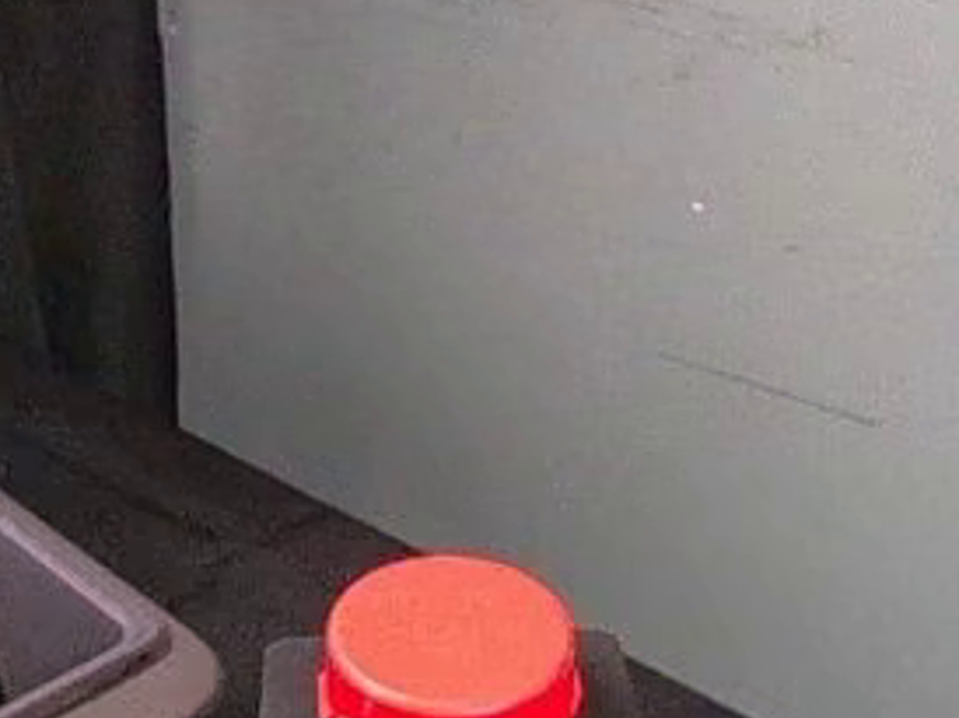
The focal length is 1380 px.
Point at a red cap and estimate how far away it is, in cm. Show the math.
Location: (453, 614)
Endpoints: (320, 716), (579, 716)
Size in the image = 579 - 320 = 259 px
Actual size ≈ 2.5 cm
Distance from the camera = focal length × actual size / size in the image = 1380 × 2.5 / 259 = 13.3 cm
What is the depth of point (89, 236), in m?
0.965
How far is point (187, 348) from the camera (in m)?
1.040
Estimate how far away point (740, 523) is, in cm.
75.4
